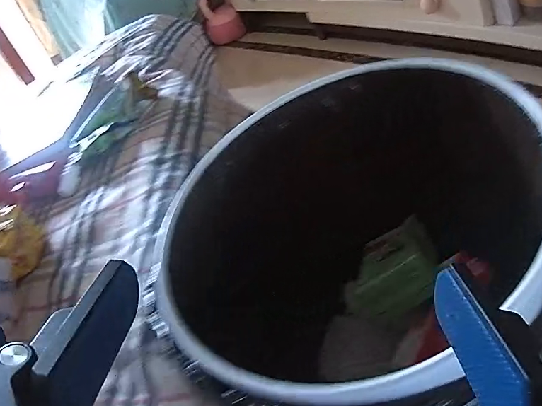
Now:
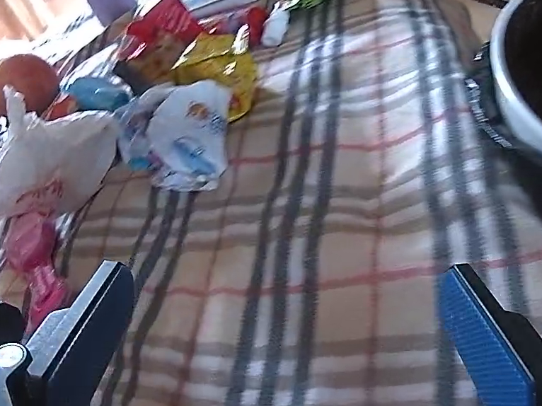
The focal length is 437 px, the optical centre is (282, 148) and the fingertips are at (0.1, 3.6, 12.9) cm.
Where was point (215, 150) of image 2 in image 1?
[4, 305]
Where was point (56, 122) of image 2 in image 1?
out of view
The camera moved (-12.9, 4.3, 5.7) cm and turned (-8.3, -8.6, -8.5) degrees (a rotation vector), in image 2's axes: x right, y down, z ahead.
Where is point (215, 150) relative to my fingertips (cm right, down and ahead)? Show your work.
Same point in image 1: (4, 305)
Lens distortion: too large to triangulate
Estimated depth ≈ 22.0 cm
Right of the camera = (x - centre x) · depth / focal length = (215 - 282) · 22.0 / 437 = -3.4 cm
Down from the camera = (y - centre y) · depth / focal length = (150 - 148) · 22.0 / 437 = 0.1 cm
Offset = (right, down, depth) - fingertips = (-3.4, 0.1, 22.0) - (0.1, 3.6, 12.9) = (-3.5, -3.5, 9.1) cm
Between the fingers? no
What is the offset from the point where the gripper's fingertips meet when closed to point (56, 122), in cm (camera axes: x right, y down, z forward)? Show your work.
Same point in image 1: out of view, so can't triangulate
Estimated depth ≈ 24.0 cm
Right of the camera ≈ -13.7 cm
Down from the camera ≈ -1.5 cm
Offset = (right, down, depth) - fingertips = (-13.7, -1.5, 24.0) - (0.1, 3.6, 12.9) = (-13.8, -5.1, 11.1) cm
Between the fingers? no
